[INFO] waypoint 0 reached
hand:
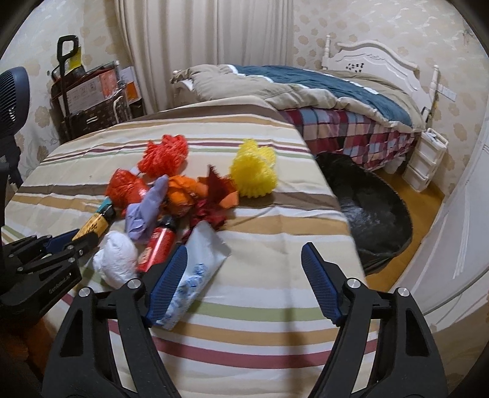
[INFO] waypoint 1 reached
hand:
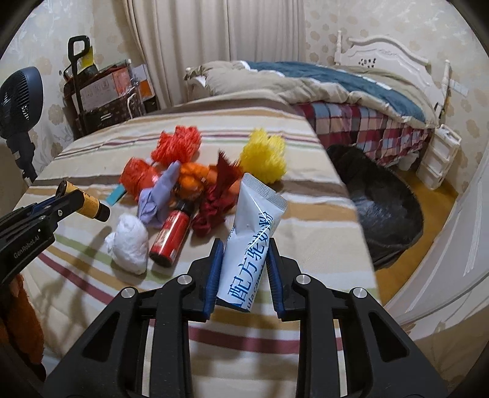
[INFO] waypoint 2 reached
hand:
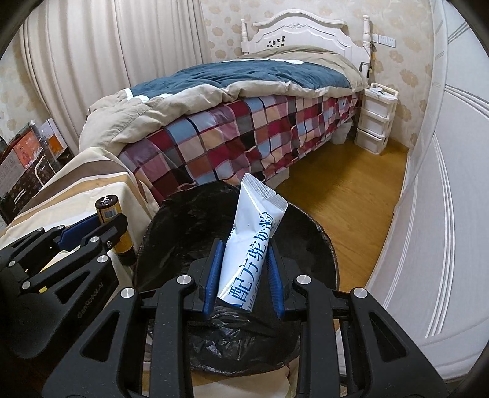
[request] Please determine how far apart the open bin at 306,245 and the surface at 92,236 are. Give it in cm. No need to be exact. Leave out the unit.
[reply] 26
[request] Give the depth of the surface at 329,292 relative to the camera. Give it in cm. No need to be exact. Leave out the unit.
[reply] 7
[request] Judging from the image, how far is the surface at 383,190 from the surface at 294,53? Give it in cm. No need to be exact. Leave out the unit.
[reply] 135
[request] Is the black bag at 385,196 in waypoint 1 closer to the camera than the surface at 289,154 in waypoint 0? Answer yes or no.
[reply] no
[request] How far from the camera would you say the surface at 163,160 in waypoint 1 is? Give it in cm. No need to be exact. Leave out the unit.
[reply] 25
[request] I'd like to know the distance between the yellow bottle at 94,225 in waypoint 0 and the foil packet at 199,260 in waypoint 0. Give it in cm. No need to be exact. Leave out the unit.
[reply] 14
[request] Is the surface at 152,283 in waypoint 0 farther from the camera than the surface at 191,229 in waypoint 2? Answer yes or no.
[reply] no
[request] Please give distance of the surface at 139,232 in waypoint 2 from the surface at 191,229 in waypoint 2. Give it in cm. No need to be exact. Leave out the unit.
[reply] 9
